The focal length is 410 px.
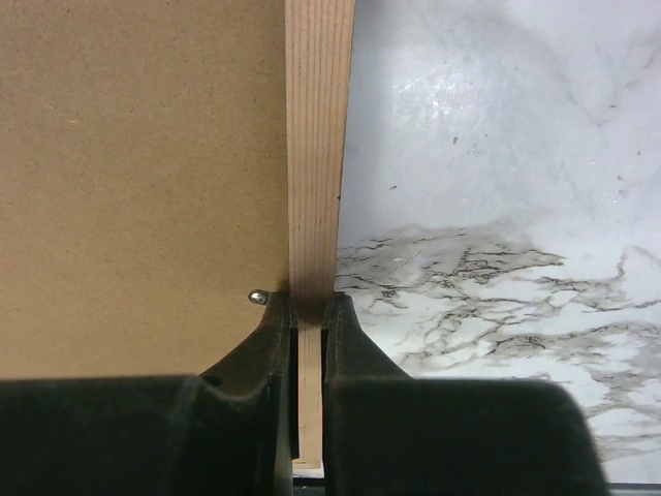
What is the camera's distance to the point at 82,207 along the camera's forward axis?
0.425 ft

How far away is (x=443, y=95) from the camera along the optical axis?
11.3 centimetres

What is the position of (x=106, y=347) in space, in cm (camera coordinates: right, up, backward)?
(-10.0, -4.3, -17.8)

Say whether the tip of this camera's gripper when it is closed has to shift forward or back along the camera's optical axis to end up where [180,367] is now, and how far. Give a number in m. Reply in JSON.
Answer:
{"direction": "forward", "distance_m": 0.035}

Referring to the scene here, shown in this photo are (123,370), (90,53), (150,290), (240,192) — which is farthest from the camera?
(123,370)

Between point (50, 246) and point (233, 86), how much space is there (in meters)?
0.09

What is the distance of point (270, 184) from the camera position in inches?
4.84

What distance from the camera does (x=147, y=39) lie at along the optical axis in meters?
0.10

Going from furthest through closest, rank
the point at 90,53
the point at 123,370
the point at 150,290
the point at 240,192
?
the point at 123,370 > the point at 150,290 > the point at 240,192 > the point at 90,53

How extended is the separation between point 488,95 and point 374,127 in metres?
0.03

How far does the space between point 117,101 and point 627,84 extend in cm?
14.0

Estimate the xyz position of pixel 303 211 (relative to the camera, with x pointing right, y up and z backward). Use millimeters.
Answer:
(-9, 11, -116)

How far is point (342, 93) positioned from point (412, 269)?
0.260ft

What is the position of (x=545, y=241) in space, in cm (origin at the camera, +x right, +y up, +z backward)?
(7.7, 0.3, -14.7)

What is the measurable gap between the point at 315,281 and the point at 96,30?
8.9 cm

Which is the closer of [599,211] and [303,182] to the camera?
[303,182]

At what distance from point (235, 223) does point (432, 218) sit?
66 millimetres

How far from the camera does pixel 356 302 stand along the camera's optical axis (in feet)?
0.55

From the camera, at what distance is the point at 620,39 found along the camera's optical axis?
0.10m

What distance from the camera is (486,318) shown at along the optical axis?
174 millimetres

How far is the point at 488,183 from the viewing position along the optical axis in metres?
0.13

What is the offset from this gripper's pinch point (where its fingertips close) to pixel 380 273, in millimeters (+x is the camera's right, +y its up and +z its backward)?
(24, 11, -8)

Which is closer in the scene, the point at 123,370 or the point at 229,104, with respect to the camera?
the point at 229,104

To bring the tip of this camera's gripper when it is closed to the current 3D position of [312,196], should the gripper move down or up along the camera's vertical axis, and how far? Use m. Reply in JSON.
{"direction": "up", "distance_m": 0.034}

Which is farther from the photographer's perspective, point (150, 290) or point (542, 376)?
point (542, 376)

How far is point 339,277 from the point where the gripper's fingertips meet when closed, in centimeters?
1.5

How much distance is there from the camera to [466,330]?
17.9cm
